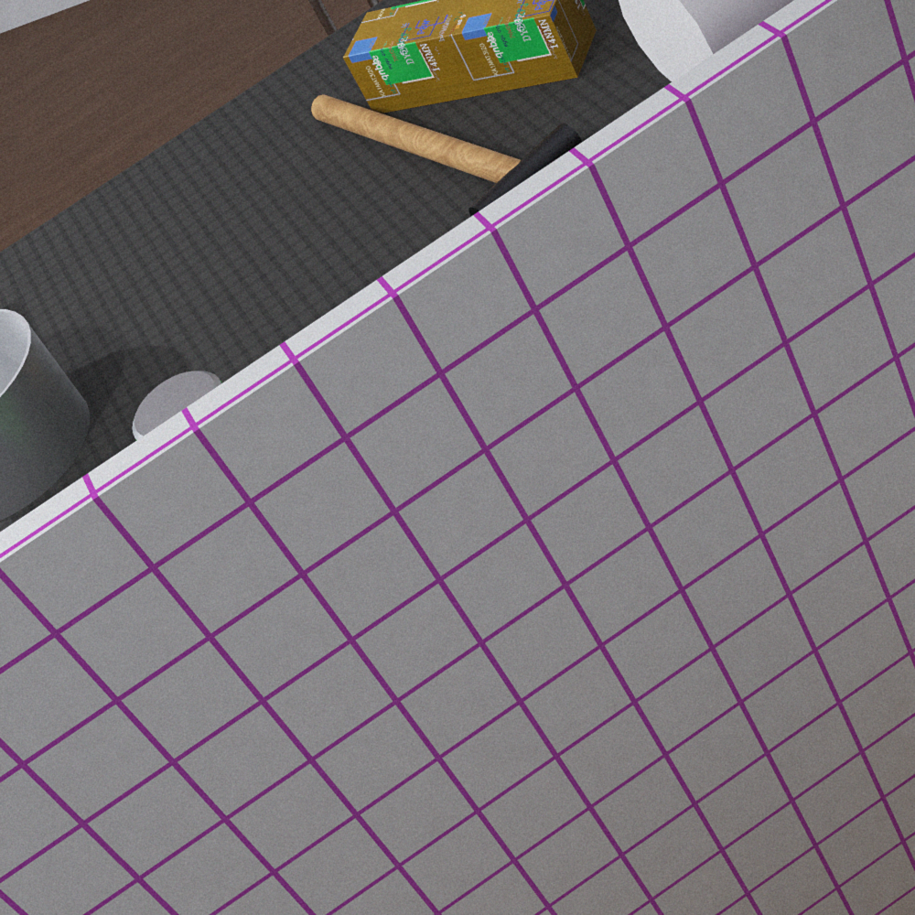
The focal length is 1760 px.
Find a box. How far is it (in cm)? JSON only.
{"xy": [466, 49], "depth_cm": 157.0}
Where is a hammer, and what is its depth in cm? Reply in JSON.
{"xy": [448, 145], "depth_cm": 152.2}
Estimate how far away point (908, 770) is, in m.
1.13
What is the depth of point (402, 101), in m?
1.64
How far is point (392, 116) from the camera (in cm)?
164.7
